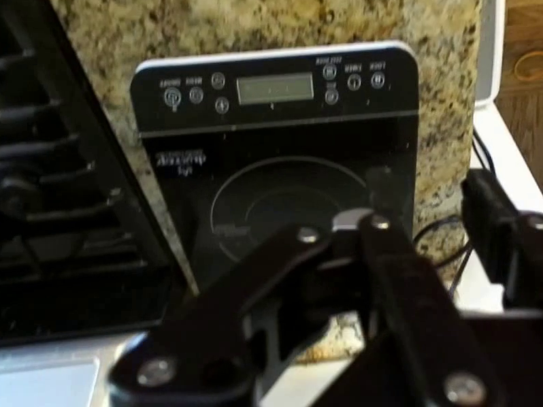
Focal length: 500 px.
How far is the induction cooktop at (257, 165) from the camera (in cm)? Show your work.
Physical size ≈ 28.6 cm
Endpoints: (155, 174), (417, 153)
Size in the image = √((417 - 155)² + (174 - 153)²) = 263 px
Distance = focal length · physical size / size in the image = 500 · 28.6 / 263 = 54.4 cm
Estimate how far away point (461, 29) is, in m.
0.53
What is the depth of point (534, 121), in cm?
177.2
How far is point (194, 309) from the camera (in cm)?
9.6
